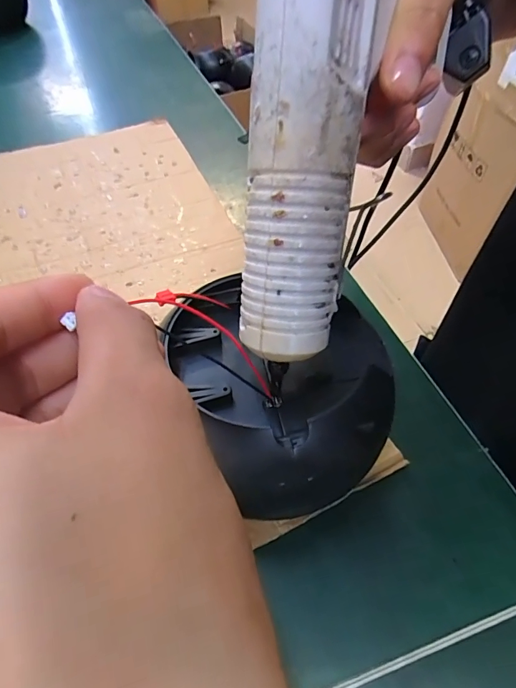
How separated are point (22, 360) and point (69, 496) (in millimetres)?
67

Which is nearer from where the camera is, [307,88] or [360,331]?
[307,88]

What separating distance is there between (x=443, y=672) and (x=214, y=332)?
201 mm

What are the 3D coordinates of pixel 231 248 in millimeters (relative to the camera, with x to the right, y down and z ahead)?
(-26, -83, 383)

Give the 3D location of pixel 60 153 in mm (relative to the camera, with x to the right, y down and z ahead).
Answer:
(-229, -213, 484)

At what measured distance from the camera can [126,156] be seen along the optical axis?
478mm

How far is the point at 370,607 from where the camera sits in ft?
0.670

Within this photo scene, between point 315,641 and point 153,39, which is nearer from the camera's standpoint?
point 315,641

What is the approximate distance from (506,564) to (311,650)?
4.67 inches

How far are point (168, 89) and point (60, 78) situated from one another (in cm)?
18.1

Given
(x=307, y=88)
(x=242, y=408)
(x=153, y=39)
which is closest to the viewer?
(x=307, y=88)

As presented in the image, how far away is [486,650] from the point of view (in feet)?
0.621

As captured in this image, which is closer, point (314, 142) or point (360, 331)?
point (314, 142)

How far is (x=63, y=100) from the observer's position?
0.641m

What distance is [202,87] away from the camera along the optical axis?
624 mm

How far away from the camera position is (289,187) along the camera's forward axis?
0.475ft

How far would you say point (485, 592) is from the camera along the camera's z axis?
207 millimetres

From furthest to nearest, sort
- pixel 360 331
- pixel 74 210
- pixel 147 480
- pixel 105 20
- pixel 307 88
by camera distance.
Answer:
1. pixel 105 20
2. pixel 74 210
3. pixel 360 331
4. pixel 307 88
5. pixel 147 480

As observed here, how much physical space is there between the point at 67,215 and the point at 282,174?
0.342 metres

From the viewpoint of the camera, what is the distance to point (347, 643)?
19.1cm

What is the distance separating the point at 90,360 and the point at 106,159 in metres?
0.460

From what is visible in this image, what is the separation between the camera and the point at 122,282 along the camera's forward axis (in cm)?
35.3

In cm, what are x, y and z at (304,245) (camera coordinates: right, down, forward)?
(1.6, -3.4, 15.1)
